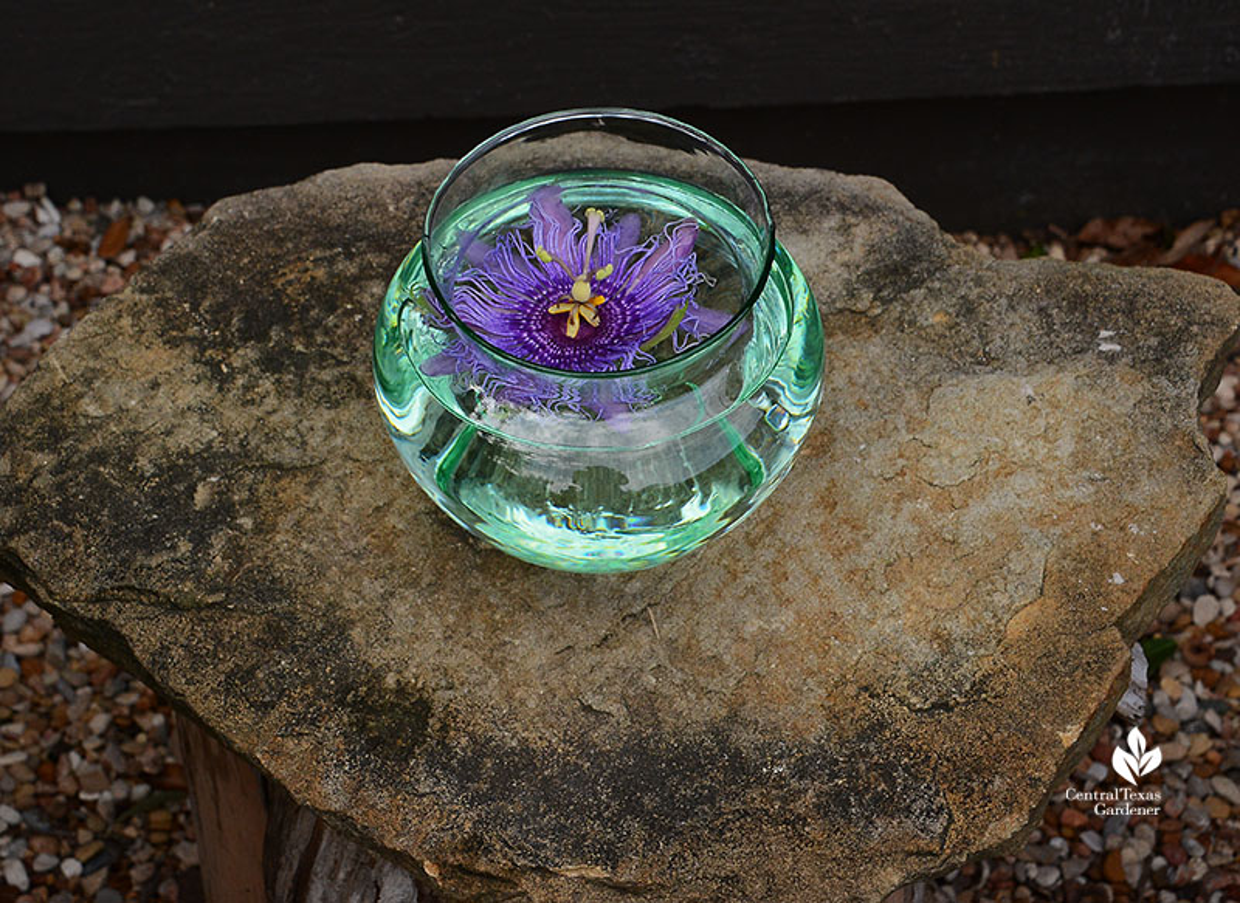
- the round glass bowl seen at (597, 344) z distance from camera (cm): 59.7
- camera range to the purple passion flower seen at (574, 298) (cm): 59.7
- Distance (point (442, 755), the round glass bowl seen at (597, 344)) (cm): 12.0
